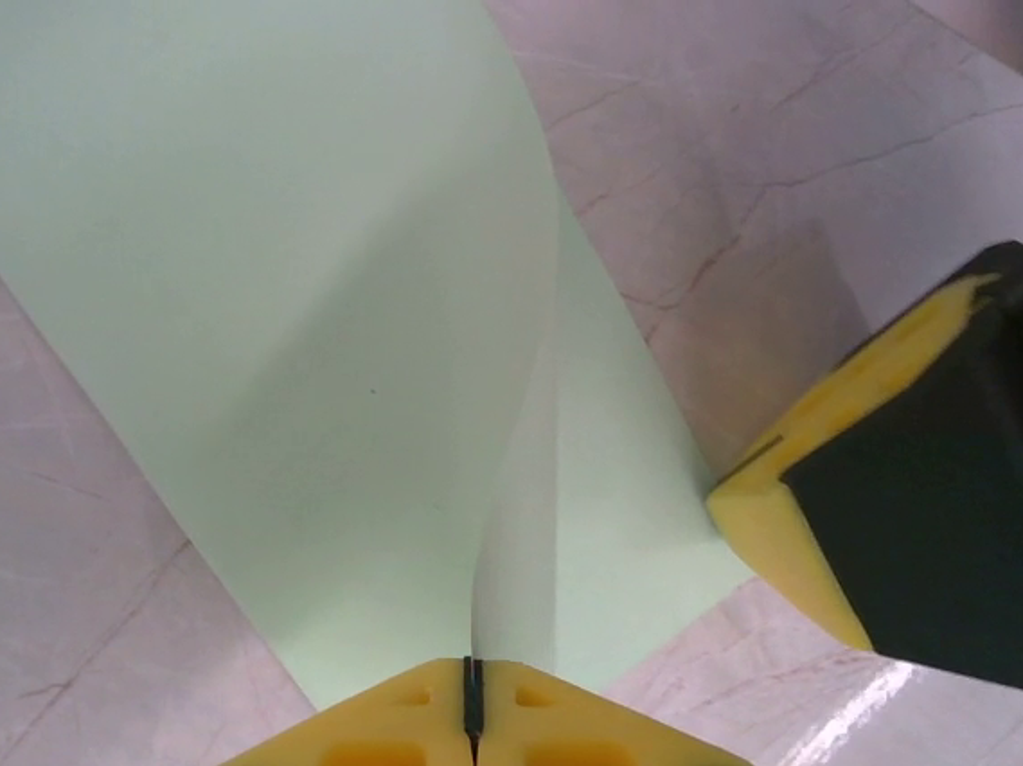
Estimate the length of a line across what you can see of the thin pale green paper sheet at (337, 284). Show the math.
Actual span ≈ 9.6 cm
Edge pixels: (124, 439), (542, 137)
Apparent span = √((542 − 124)² + (439 − 137)²) = 516 px
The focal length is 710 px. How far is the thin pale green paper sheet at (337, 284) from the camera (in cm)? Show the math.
Distance from the camera = focal length × actual span ÷ apparent span = 710 × 9.6 ÷ 516 = 13.2 cm
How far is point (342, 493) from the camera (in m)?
0.134
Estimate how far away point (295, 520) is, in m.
0.132
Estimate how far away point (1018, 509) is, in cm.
9.3
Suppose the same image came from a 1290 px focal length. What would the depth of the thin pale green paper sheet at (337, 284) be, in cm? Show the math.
Distance from the camera = focal length × actual span ÷ apparent span = 1290 × 9.6 ÷ 516 = 24.0 cm
